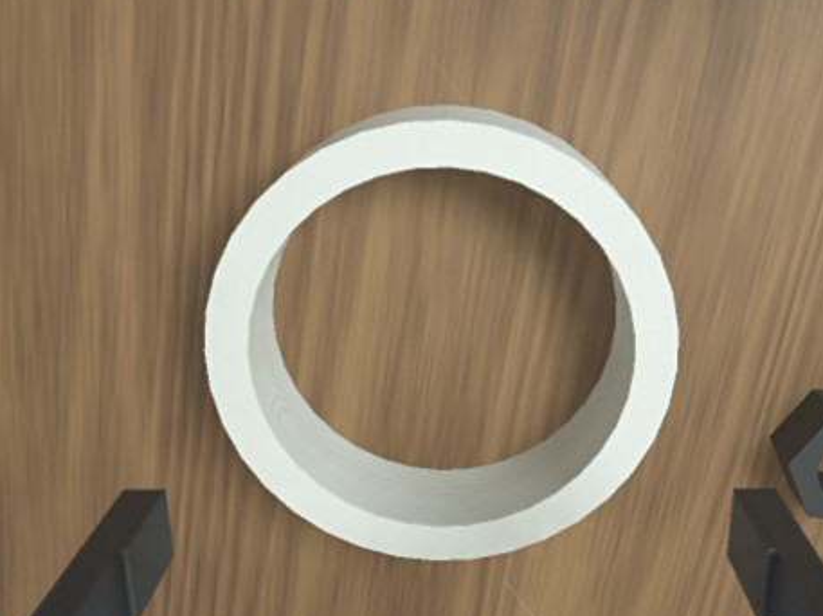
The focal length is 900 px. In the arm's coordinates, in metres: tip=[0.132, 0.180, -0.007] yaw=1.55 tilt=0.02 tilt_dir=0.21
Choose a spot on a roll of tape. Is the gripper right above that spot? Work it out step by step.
Roll of tape: at (427, 496)
Spot straight below the gripper: (455, 353)
Offset right in the picture: about -0.006 m
Offset up in the picture: about -0.029 m
Picture right, in the arm's axes = (cos(yaw), sin(yaw)) = (cos(1.55), sin(1.55)) = (0.021, 1.000)
Picture up, in the arm's axes = (-sin(yaw), cos(yaw)) = (-1.000, 0.021)
Move = offset right * picture right + offset up * picture up = -0.006 * (0.021, 1.000) + (-0.029) * (-1.000, 0.021) = (0.029, -0.007) m
Target = tip + move = (0.132, 0.180) + (0.029, -0.007) = (0.161, 0.173) m
Distance to move = sqrt(0.029^2 + (-0.007)^2) = 0.030 m
Lined up (within 0.02 m)? 0.030 >= 0.02, so no
